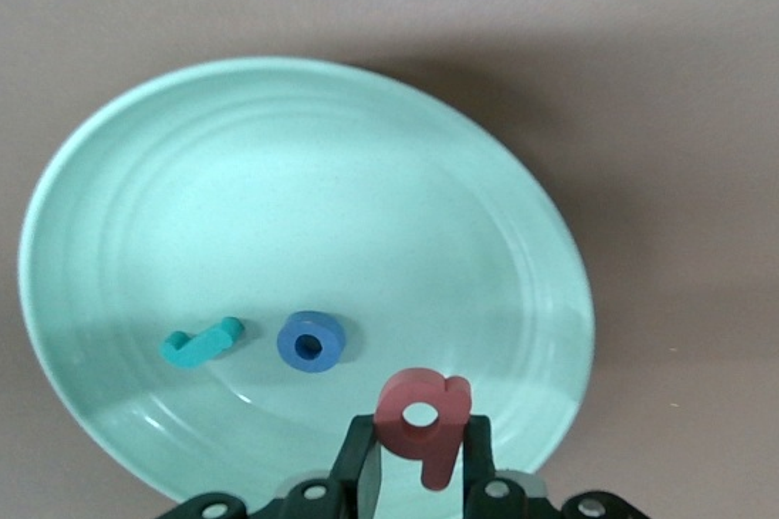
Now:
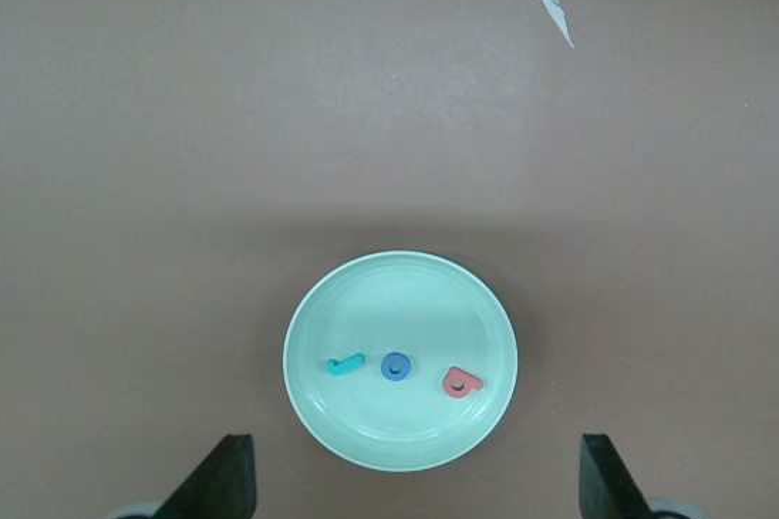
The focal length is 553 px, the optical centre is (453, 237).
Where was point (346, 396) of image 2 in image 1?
[222, 401]
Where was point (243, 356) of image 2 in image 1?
out of view
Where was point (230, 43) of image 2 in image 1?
out of view
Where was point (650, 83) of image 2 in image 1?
out of view
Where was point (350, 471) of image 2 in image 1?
hidden
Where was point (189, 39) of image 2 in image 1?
out of view
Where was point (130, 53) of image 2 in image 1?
out of view
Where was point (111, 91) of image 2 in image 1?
out of view
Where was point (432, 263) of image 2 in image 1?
[349, 90]
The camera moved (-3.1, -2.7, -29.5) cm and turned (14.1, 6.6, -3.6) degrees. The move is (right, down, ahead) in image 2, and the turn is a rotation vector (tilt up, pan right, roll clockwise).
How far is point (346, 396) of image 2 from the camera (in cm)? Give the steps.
In image 1: (222, 401)
Lens distortion: small
Without the rotation = (222, 401) rotated by (-14.1, -6.6, 3.6) degrees = (94, 560)
Disparity in x = 94 - 346 = -252 px
Pixels from centre = 94 - 453 = -359 px
Depth = (focal length · move right - pixels from centre · move ahead) / disparity = (553 · (-3.1) - (-359) · (-29.5)) / (-252) = (-1714.3 - 10590.5) / (-252) = -12304.8 / (-252) = 48.8 cm
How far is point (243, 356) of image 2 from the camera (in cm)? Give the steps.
In image 1: out of view, so can't triangulate
Estimated depth ≈ 48.3 cm
